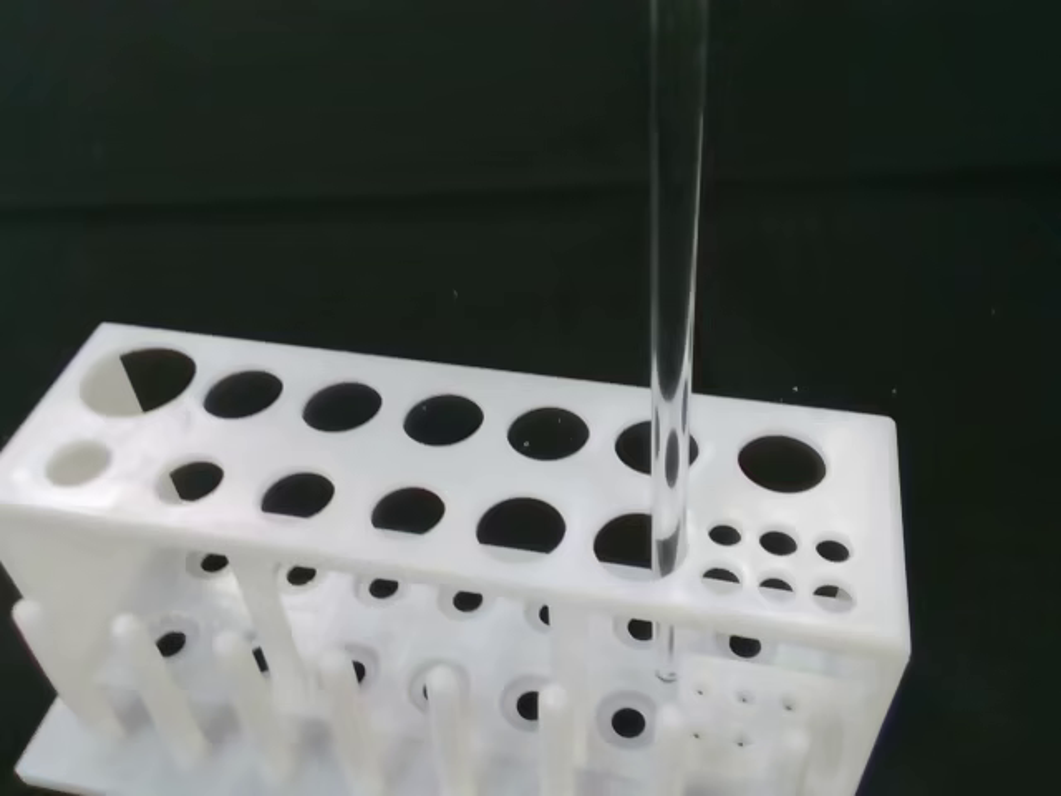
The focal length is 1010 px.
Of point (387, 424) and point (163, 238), point (163, 238) is lower.
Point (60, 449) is 8.8 cm above the work surface.
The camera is 28.0 cm above the work surface.
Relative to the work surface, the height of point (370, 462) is 8.9 cm.
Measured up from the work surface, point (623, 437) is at 8.4 cm.
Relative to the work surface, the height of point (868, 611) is 8.9 cm.
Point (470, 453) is 8.9 cm above the work surface.
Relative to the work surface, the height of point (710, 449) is 8.8 cm.
